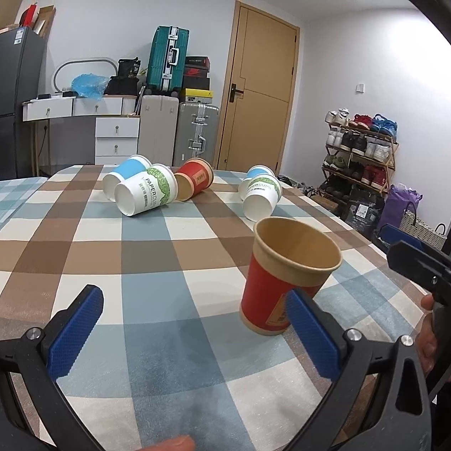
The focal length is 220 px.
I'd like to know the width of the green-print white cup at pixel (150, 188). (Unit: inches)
2.3
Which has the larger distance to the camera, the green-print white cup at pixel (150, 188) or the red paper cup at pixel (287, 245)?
green-print white cup
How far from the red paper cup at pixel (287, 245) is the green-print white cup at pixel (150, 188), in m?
0.217
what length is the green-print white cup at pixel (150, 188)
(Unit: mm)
103
